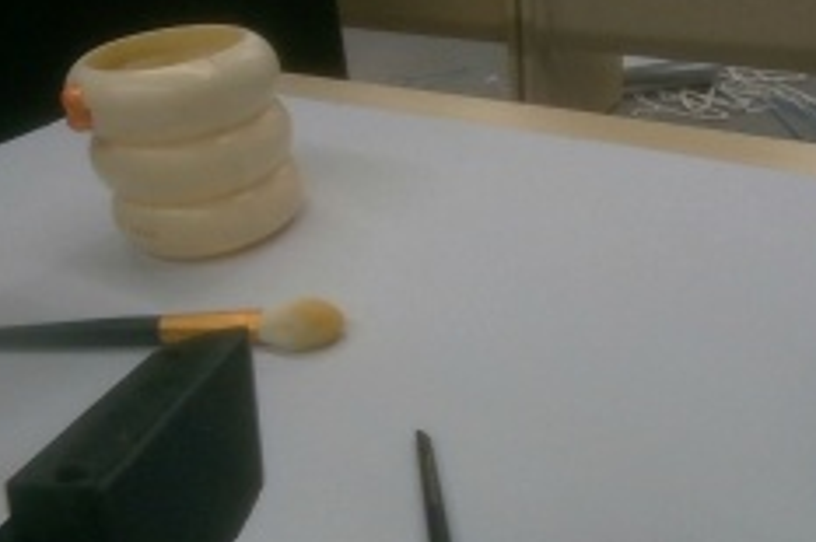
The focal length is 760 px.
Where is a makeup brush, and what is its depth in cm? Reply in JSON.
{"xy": [292, 326], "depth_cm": 32.2}
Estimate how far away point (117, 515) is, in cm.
6.9
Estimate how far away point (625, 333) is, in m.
0.314
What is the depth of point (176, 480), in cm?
8.0
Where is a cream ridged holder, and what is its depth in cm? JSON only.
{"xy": [169, 89], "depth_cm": 34.5}
